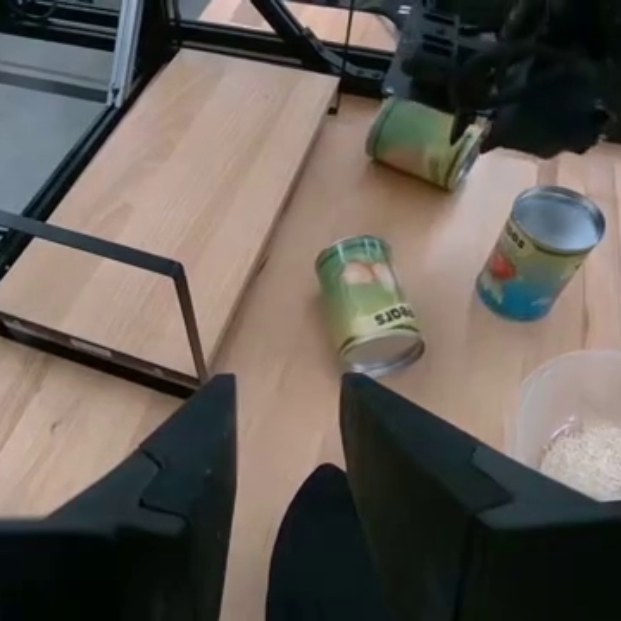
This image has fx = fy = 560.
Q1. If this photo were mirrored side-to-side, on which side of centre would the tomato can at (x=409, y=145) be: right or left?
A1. left

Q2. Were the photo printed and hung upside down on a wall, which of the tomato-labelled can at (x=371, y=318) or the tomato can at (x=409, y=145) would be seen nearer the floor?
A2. the tomato can

